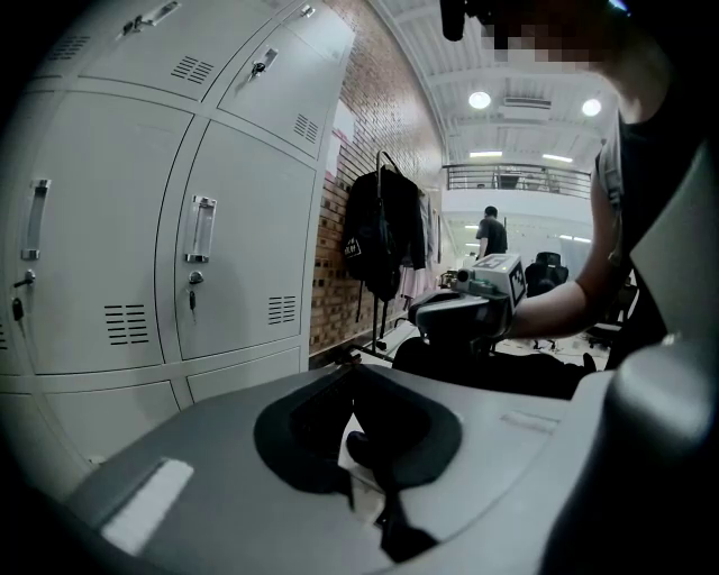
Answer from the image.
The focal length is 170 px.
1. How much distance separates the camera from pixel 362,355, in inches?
56.1in, roughly.
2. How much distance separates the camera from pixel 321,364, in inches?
47.6in, roughly.
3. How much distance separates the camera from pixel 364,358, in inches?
54.1in, roughly.
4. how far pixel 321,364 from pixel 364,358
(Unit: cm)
36.8cm
